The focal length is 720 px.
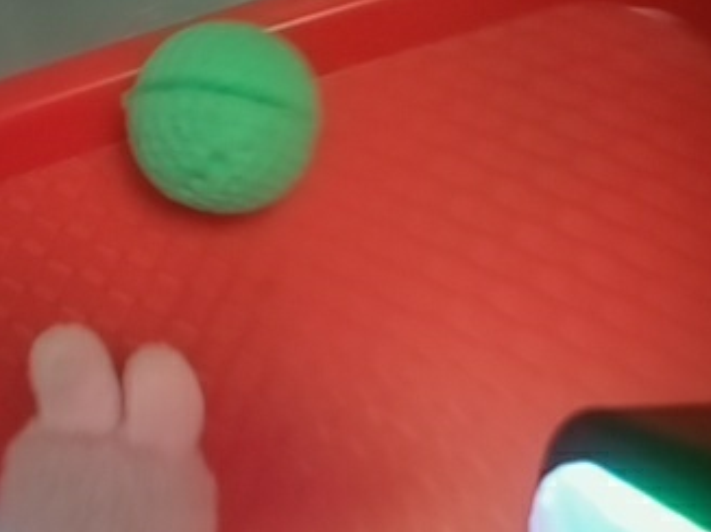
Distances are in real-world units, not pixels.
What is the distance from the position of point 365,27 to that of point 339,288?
65mm

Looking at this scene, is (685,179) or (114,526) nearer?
(114,526)

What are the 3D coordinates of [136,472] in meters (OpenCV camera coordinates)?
(-0.037, 0.035, 0.120)

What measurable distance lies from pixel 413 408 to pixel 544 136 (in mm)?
75

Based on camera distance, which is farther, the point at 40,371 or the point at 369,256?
the point at 369,256

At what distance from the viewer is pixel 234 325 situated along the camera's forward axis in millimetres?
159

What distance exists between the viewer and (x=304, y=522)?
148 millimetres

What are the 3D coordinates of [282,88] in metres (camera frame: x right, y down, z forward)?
(-0.014, -0.035, 0.140)

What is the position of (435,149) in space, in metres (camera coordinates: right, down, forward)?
(0.019, -0.028, 0.177)

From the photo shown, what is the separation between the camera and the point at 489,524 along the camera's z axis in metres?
0.15

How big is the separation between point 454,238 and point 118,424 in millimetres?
88

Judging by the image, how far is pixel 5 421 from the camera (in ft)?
0.48

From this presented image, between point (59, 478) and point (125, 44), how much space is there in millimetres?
102

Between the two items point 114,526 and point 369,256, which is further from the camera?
point 369,256

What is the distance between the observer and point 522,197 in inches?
6.92

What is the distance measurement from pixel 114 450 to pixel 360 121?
9.8 cm

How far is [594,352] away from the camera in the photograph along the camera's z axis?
16.7 cm

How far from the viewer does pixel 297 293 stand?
0.16 metres

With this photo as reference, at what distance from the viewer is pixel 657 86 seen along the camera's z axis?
0.19m

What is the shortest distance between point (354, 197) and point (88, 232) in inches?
2.46

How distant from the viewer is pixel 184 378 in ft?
0.42
